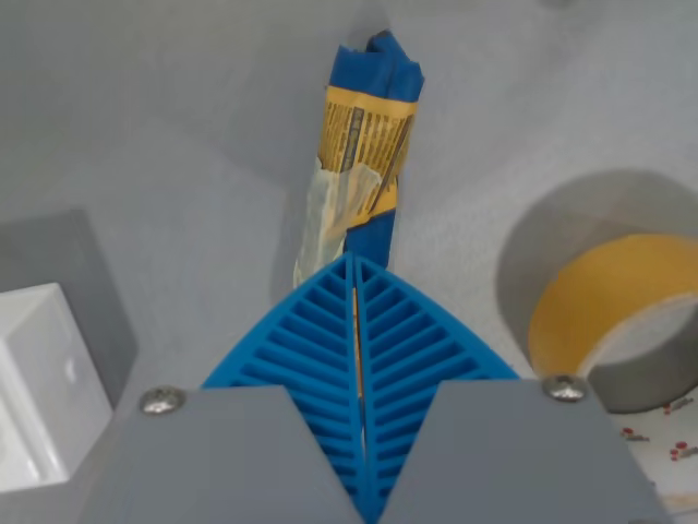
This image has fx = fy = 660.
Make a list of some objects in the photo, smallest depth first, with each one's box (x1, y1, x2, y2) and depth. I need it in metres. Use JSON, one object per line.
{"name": "blue and yellow wrapper", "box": [318, 31, 424, 267], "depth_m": 0.197}
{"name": "yellow tape roll", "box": [528, 235, 698, 377], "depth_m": 0.231}
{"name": "white box", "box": [0, 284, 112, 491], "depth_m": 0.243}

